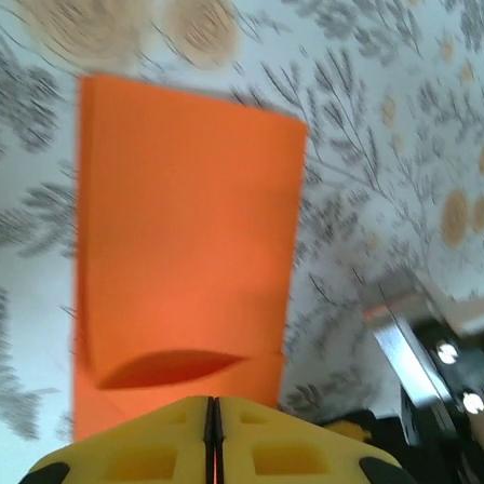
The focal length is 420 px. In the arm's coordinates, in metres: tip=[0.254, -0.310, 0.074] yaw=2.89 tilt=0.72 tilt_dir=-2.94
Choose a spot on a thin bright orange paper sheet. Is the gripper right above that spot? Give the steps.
Thin bright orange paper sheet: pixel (189, 178)
Going straight down, the gripper lands at: (103, 341)
Offset right in the image ≈ 0.034 m
Offset up in the image ≈ 0.053 m
Image right, in the arm's axes = (cos(yaw), sin(yaw)) = (cos(2.89), sin(2.89)) = (-0.969, 0.249)
Image up, in the arm's axes = (-sin(yaw), cos(yaw)) = (-0.249, -0.969)
Move = offset right · image right + offset up · image up = 0.034 · (-0.969, 0.249) + 0.053 · (-0.249, -0.969) = (-0.046, -0.043) m
New position = tip + move = (0.254, -0.310) + (-0.046, -0.043) = (0.208, -0.353) m
Distance to move = √((-0.046)² + (-0.043)²) = 0.063 m
Lined up (within 0.02 m)? 0.063 ≥ 0.02, so no
